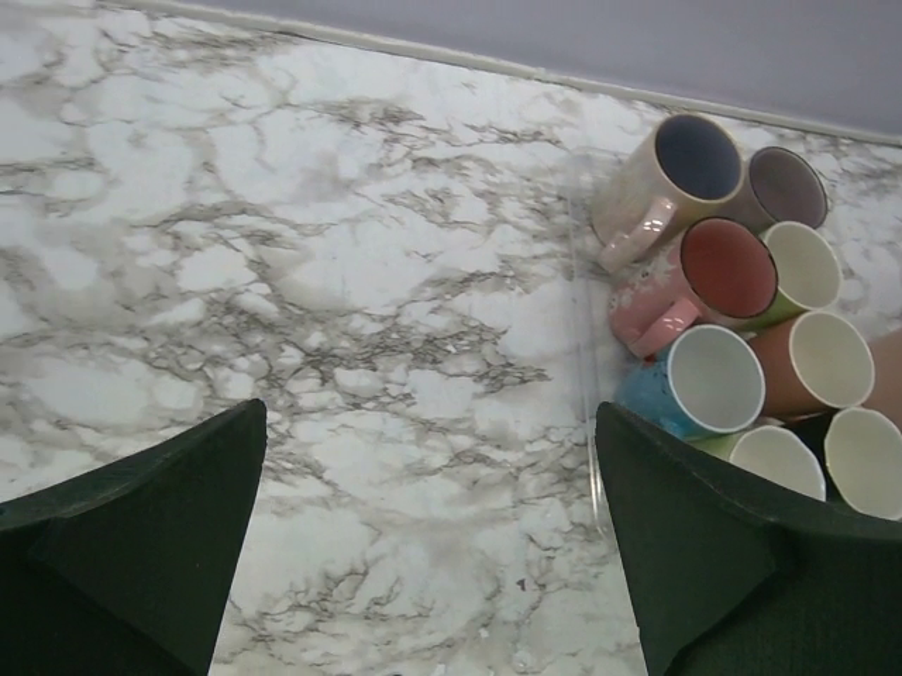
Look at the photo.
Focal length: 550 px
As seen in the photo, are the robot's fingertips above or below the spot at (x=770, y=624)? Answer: In the photo, the robot's fingertips are above the spot at (x=770, y=624).
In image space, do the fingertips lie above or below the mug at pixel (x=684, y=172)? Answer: In the image, the fingertips are below the mug at pixel (x=684, y=172).
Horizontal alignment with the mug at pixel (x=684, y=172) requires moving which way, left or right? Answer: From what I can see, right.
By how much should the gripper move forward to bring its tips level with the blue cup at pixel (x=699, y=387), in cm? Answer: The blue cup at pixel (x=699, y=387) is 16.7 centimeters ahead.
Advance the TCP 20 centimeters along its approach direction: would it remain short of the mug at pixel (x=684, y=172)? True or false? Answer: True.
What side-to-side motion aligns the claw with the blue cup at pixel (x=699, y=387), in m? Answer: For the blue cup at pixel (x=699, y=387): 0.196 meters to the right.
